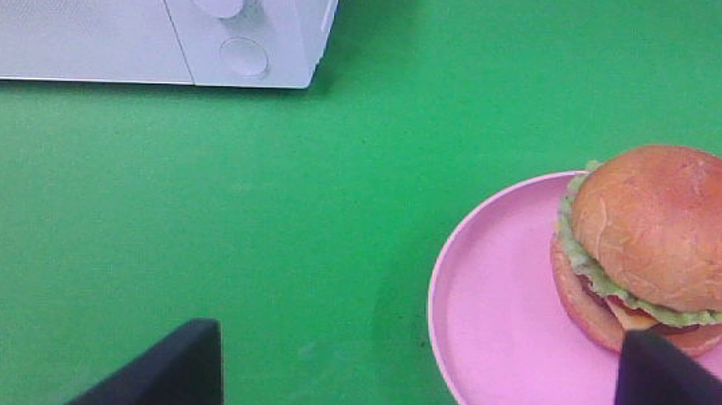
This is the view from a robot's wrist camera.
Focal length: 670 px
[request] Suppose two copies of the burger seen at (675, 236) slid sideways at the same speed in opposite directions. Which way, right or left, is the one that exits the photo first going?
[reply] right
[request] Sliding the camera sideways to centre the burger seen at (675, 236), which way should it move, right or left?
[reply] right
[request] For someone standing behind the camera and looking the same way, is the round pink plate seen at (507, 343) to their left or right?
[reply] right
